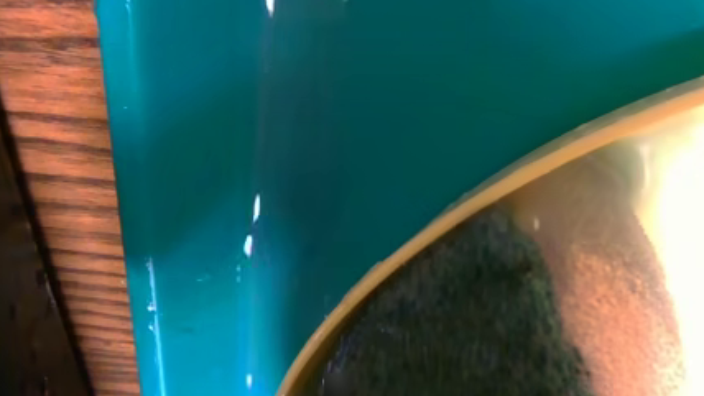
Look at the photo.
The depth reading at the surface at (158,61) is 8 cm.
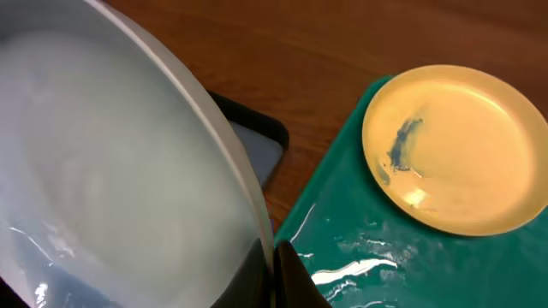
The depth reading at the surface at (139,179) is 11 cm.
